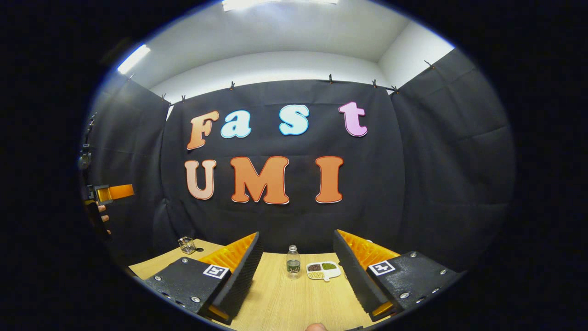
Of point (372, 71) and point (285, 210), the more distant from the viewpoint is point (372, 71).
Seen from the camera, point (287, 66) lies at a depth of 111.1 centimeters.
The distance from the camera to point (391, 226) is 76.5 centimeters.
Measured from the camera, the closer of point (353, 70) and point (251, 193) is point (251, 193).
